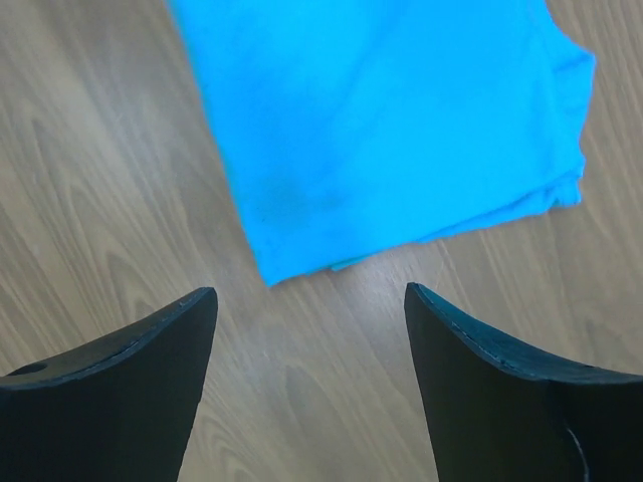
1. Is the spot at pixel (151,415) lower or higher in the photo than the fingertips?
The spot at pixel (151,415) is lower in the photo.
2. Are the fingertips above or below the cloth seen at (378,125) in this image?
In the image, the fingertips are below the cloth seen at (378,125).
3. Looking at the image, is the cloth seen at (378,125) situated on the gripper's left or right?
Right, that's it.
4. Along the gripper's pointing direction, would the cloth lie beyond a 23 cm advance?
no
